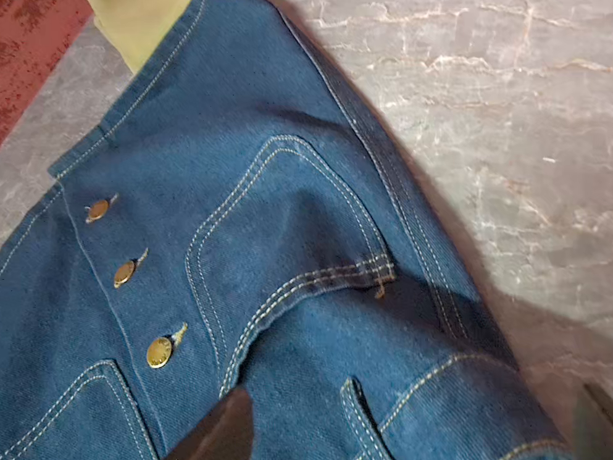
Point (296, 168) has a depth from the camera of 11.2 inches.
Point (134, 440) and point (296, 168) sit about 7.1 inches from each other.
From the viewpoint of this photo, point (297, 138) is 11.1 inches away.
